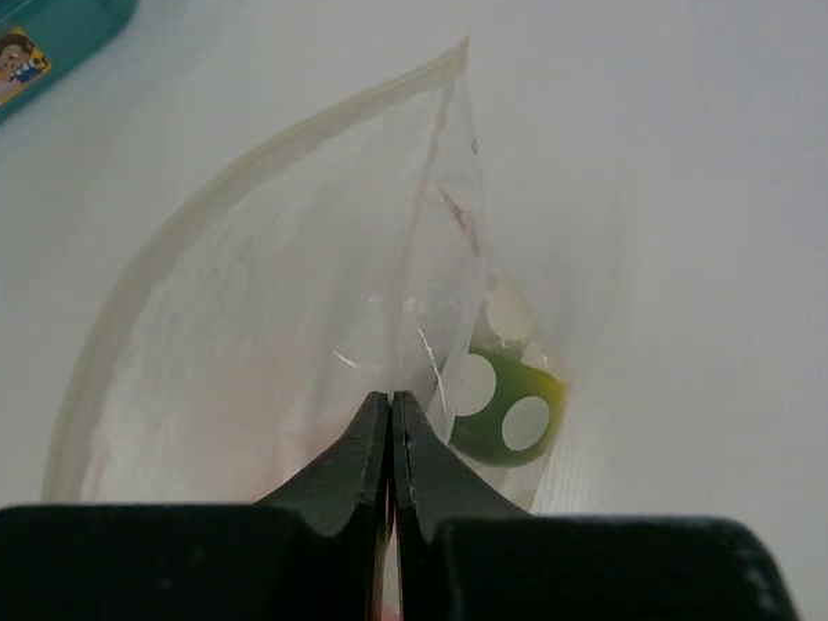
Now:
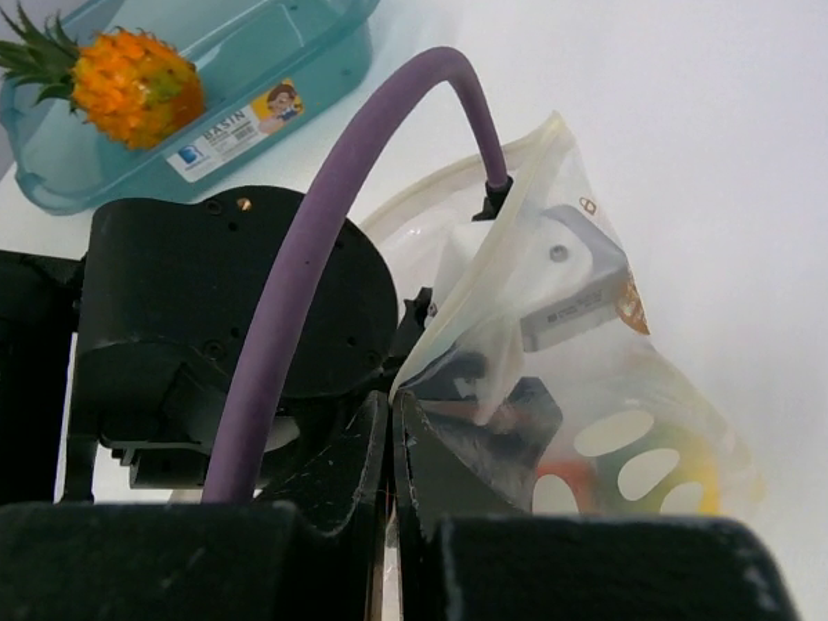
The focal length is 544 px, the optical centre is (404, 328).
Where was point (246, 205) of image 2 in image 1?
moved
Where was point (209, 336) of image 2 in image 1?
moved
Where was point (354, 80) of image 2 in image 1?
[119, 17]
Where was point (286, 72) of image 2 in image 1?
[12, 19]
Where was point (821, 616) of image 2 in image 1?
hidden
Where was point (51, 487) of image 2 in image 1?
out of view
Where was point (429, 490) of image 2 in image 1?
on the gripper
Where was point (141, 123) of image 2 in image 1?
out of view
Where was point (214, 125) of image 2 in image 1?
out of view
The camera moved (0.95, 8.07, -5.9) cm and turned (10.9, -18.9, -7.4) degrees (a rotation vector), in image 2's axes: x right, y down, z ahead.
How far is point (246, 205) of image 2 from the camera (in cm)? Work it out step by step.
Match in image 1: it moved, so can't triangulate
Depth ≈ 12.7 cm
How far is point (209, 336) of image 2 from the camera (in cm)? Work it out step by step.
Match in image 1: it moved, so can't triangulate
Depth ≈ 11.3 cm
